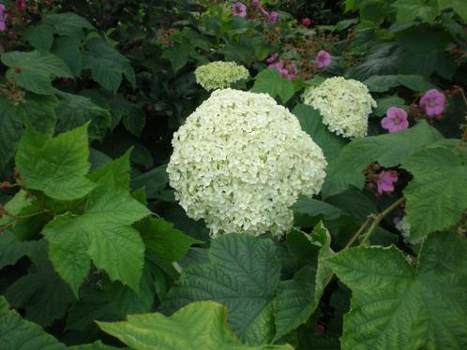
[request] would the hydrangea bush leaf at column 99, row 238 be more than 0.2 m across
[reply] no
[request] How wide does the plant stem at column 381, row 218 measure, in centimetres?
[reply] about 0.7 cm
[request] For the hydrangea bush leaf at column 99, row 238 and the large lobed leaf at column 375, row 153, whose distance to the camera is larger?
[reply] the large lobed leaf
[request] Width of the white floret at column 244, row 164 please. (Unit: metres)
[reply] about 0.195 m
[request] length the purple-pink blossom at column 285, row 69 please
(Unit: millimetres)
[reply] about 53 mm
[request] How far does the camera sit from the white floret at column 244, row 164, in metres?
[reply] about 1.133 m
